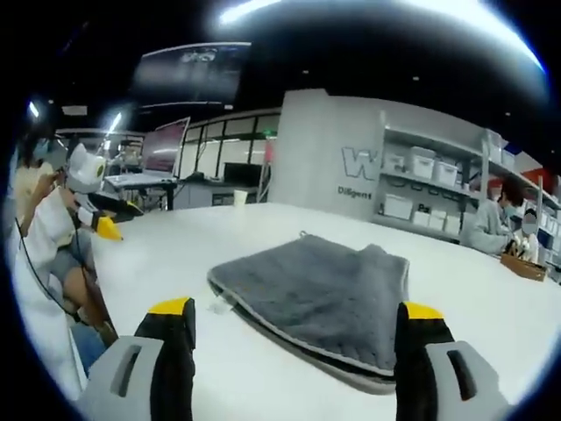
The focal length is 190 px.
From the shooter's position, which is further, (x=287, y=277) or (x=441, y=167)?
(x=441, y=167)

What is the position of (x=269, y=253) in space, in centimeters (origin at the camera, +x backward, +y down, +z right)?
(-39.2, 7.3, -4.6)

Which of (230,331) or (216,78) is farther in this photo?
(216,78)

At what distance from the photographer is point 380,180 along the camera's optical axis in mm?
2483

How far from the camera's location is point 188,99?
54.7 cm

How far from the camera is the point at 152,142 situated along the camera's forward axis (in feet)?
2.24

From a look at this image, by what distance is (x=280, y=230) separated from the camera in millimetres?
642

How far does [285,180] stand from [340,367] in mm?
2924

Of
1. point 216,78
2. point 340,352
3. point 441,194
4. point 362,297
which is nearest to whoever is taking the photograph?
point 340,352

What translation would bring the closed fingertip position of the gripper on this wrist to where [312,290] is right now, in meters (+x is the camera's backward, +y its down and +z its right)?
(-0.143, 0.055, 0.022)

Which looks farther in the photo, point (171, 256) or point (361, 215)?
point (361, 215)

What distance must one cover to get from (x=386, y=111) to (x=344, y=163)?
3.771ft

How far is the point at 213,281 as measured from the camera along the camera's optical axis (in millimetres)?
259

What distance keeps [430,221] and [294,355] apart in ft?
8.40

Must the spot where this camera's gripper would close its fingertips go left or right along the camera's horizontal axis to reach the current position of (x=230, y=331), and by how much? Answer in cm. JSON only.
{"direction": "left", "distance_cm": 8.0}

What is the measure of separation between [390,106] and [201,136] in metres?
4.65

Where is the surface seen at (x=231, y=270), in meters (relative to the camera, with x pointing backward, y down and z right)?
(-0.294, 0.087, -0.099)

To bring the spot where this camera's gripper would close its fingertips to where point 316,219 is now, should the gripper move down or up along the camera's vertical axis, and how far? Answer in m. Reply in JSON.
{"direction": "up", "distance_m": 0.052}

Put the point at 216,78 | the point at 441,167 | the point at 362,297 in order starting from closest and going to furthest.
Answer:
the point at 362,297 < the point at 216,78 < the point at 441,167

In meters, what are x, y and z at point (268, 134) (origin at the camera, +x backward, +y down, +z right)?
(-3.547, -1.745, -0.459)

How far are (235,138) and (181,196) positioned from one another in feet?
7.48

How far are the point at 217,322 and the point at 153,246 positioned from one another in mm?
266

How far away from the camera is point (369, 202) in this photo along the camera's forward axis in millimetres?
2596

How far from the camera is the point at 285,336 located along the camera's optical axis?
0.17 m

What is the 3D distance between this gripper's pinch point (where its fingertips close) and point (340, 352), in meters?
0.08

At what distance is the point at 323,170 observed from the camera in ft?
9.25

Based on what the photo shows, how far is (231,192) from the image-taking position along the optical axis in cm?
246.1
